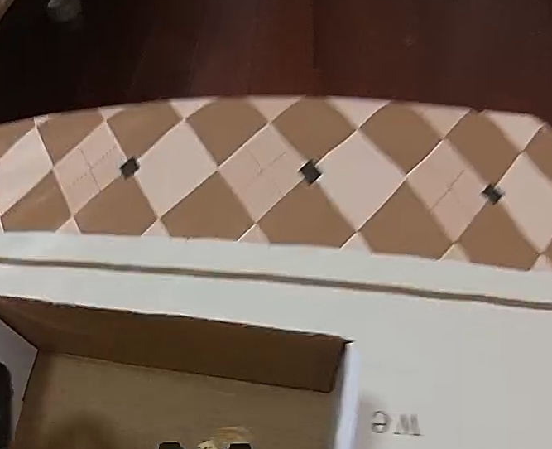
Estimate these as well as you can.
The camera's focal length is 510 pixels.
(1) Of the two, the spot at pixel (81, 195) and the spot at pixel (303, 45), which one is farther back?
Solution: The spot at pixel (303, 45) is the more distant one.
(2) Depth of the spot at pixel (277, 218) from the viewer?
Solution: It's 312 millimetres away.
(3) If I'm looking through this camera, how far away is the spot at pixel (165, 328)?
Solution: The depth is 216 millimetres.
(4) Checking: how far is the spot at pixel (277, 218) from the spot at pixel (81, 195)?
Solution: The distance is about 134 millimetres.
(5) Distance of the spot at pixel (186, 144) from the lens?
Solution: Approximately 348 millimetres.
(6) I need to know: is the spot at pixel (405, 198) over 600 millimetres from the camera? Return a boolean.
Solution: False
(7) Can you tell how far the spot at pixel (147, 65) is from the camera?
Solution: Roughly 1096 millimetres.
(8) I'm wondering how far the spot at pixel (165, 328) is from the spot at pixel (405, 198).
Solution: They're about 177 millimetres apart.
